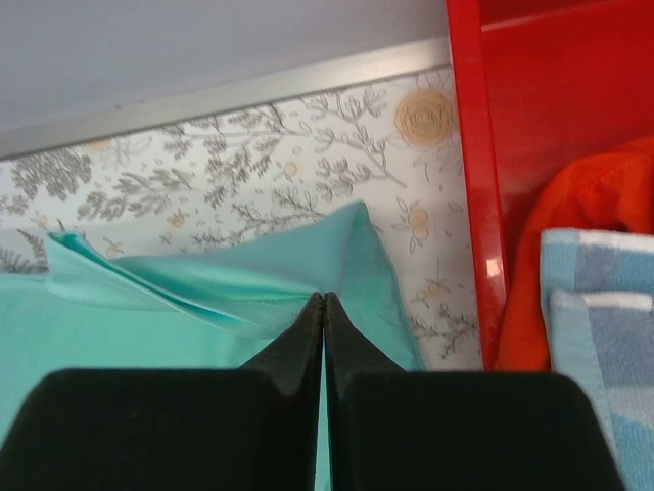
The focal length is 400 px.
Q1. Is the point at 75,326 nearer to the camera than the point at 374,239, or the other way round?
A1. the point at 374,239

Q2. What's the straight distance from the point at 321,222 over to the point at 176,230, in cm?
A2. ~11.7 cm

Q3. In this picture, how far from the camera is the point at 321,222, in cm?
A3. ~26.2 cm

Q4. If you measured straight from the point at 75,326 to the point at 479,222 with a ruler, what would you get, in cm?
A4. ~30.0 cm

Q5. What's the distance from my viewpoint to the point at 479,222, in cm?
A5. ~17.8 cm

